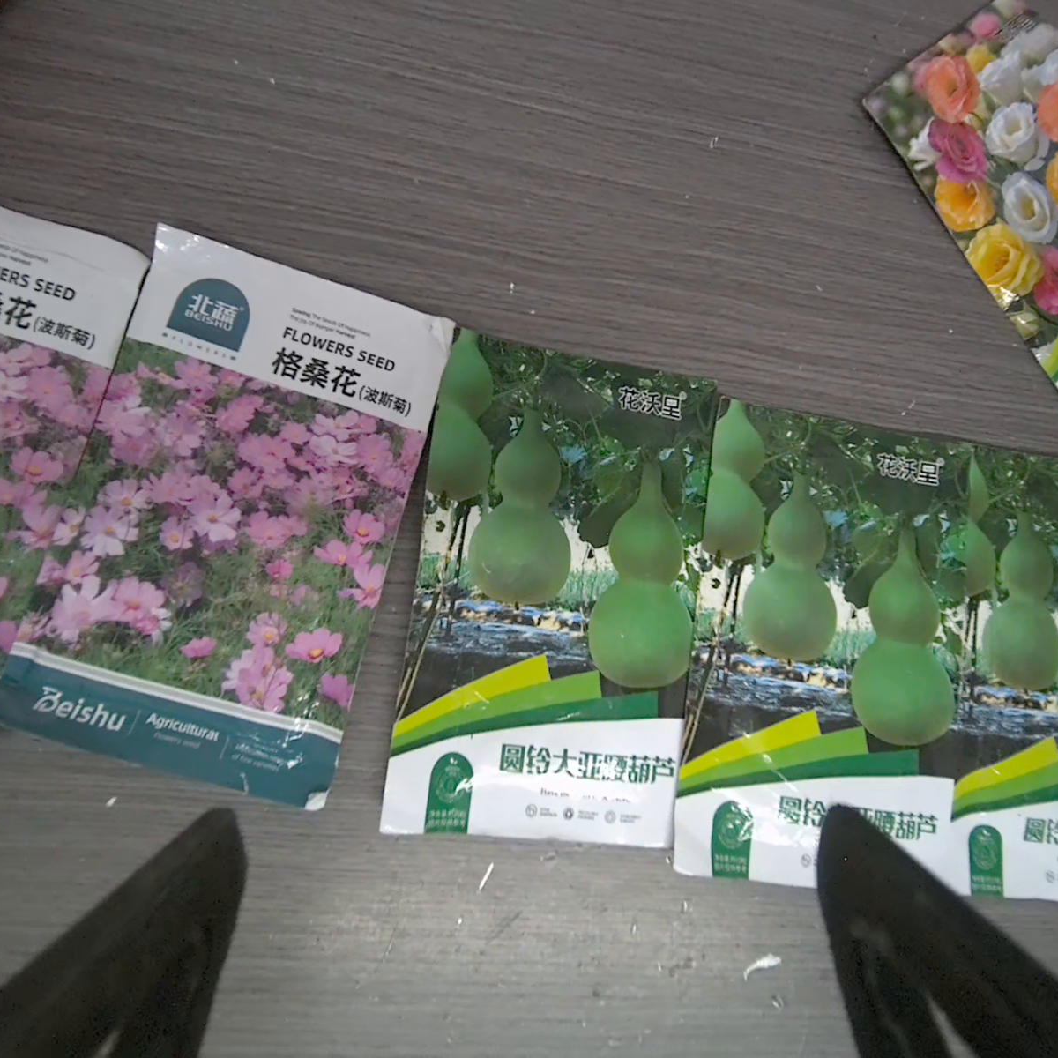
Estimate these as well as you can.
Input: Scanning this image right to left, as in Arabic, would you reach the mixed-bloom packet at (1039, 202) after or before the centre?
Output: Before
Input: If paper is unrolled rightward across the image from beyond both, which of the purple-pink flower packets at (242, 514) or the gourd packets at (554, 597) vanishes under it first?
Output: The purple-pink flower packets
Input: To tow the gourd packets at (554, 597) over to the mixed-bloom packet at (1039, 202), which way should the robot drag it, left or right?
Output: Right
